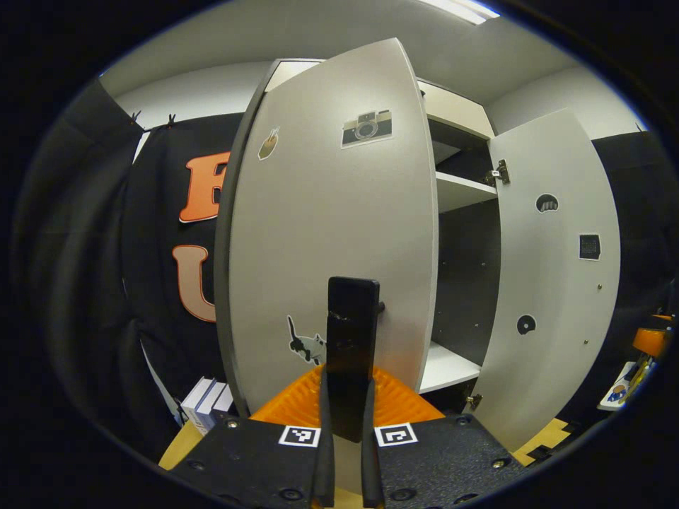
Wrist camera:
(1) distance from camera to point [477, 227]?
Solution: 267 millimetres.
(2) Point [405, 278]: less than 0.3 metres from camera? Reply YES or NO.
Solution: YES.
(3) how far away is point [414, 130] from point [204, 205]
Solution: 435 millimetres.
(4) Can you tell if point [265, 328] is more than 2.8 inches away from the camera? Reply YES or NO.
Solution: YES.
